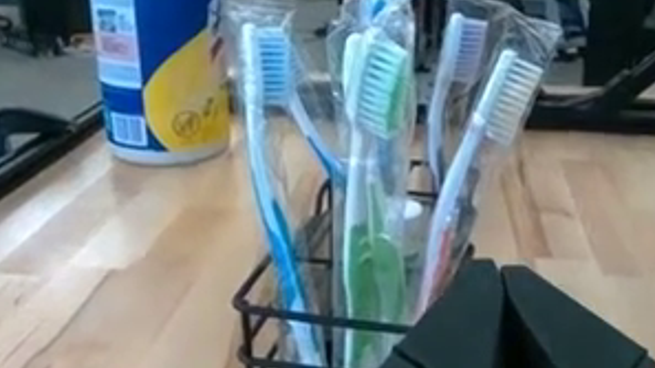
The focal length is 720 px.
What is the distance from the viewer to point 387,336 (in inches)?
10.74

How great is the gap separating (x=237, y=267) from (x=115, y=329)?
8.7cm

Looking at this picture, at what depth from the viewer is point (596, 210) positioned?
0.546 m

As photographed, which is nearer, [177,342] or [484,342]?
[484,342]

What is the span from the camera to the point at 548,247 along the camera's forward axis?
0.495 meters

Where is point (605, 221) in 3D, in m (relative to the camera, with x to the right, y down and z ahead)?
(0.215, 0.029, 0.530)

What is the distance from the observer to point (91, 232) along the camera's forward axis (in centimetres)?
52.8

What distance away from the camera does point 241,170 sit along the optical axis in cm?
62.5

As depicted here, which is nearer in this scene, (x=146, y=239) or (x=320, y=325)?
(x=320, y=325)

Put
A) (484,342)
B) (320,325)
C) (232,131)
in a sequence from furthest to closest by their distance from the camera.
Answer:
(232,131)
(320,325)
(484,342)

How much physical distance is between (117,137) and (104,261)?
0.578 ft

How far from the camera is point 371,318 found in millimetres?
273

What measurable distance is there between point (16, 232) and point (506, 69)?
0.404m

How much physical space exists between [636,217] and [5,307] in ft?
1.440

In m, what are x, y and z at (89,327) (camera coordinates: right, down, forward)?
(-0.131, 0.080, 0.424)

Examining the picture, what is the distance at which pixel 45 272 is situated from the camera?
0.479 metres

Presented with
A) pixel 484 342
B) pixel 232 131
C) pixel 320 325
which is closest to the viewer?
pixel 484 342

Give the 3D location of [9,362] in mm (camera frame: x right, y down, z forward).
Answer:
(-161, 92, 396)

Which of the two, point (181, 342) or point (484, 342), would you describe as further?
point (181, 342)

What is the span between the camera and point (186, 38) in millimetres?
605

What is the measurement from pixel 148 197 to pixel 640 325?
0.374m

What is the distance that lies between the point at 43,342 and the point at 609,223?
0.389 meters

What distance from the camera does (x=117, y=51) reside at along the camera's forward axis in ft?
1.994
